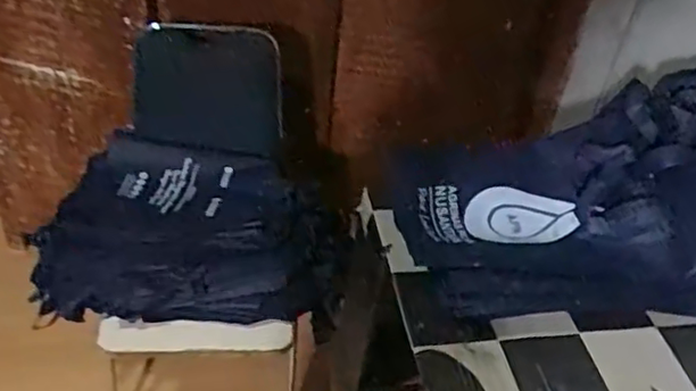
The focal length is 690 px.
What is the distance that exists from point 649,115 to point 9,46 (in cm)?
136.8

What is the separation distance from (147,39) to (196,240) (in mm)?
441

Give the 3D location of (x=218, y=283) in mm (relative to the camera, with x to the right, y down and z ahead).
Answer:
(-258, 177, 1373)

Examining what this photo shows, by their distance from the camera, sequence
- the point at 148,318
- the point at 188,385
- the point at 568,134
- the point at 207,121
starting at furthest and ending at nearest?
the point at 188,385
the point at 207,121
the point at 148,318
the point at 568,134

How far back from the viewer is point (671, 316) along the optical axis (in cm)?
102.8

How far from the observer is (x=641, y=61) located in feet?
4.858

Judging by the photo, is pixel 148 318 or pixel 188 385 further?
pixel 188 385

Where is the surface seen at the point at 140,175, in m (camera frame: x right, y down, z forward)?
(-0.442, -0.042, 1.460)

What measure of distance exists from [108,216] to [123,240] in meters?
0.060

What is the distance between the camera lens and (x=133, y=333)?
52.20 inches

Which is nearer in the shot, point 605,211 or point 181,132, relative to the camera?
point 605,211

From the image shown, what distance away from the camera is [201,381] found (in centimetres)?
178.8

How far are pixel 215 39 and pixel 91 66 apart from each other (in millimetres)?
305

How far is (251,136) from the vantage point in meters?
1.604

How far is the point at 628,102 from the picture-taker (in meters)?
1.019

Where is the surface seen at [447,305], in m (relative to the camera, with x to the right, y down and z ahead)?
(0.146, 0.161, 1.008)

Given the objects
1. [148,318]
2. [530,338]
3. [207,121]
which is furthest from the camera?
[207,121]

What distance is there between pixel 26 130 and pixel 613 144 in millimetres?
1393

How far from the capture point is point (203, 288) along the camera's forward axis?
1.370 metres

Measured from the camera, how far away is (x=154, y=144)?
1551 mm

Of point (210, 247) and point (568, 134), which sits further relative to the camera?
point (210, 247)

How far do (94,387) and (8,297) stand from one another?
1.174 feet

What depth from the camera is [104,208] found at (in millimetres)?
1406
